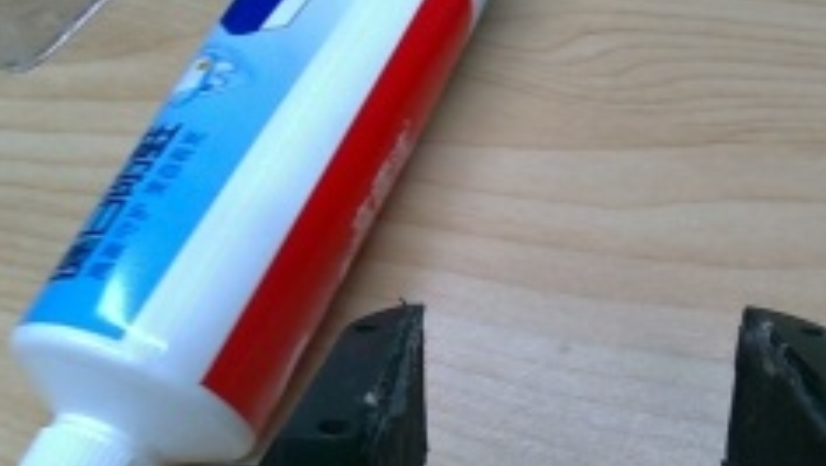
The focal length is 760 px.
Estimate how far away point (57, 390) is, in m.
0.107
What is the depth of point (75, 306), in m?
0.104
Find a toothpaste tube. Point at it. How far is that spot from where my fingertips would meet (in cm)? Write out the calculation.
Where the fingertips would meet: at (576, 383), depth ≈ 11.2 cm
Toothpaste tube: at (169, 320), depth ≈ 10.5 cm
Ahead = object depth − fingertip depth = 10.5 − 11.2 = -0.7 cm
Right of the fingertips ≈ -5.7 cm
Down from the fingertips ≈ -0.9 cm
Total distance = √(ahead² + right² + down²) = √((-0.7)² + (-5.7)² + (-0.9)²) = 5.8 cm
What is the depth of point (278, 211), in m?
0.119
